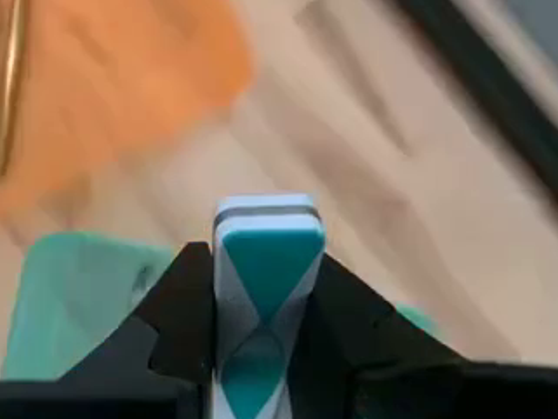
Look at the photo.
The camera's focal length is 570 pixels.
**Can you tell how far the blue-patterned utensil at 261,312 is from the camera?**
84 mm.

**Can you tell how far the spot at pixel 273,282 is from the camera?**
82 mm.

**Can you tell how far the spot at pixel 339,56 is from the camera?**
323 mm.

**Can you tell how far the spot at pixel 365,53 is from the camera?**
326 mm.

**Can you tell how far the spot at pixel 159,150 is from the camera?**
309 mm.

